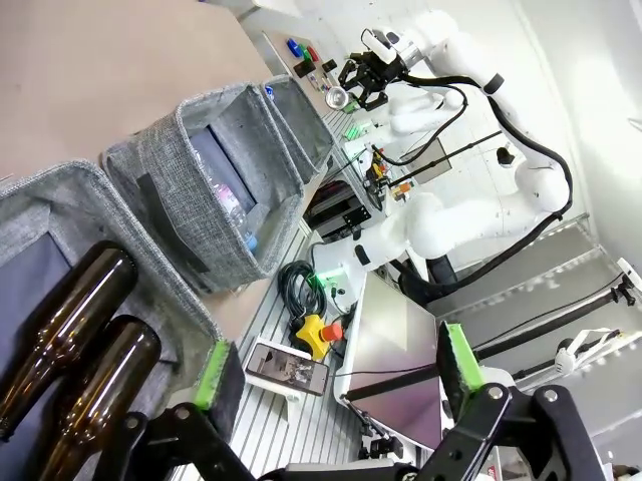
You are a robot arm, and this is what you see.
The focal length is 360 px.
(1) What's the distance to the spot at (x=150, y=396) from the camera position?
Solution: Roughly 30.2 centimeters from the viewpoint.
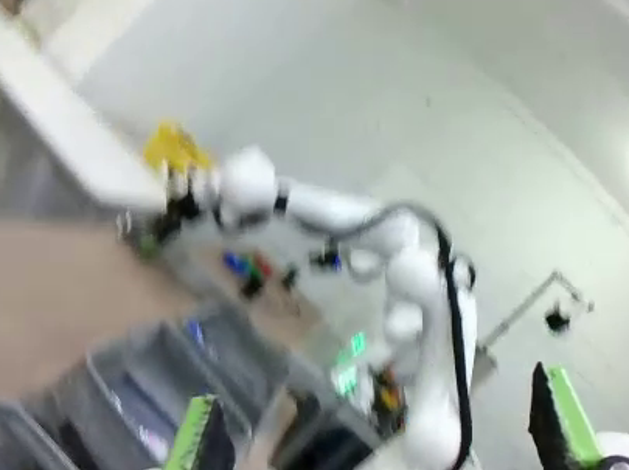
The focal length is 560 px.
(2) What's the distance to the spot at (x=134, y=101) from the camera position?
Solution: Roughly 243.7 centimeters from the viewpoint.
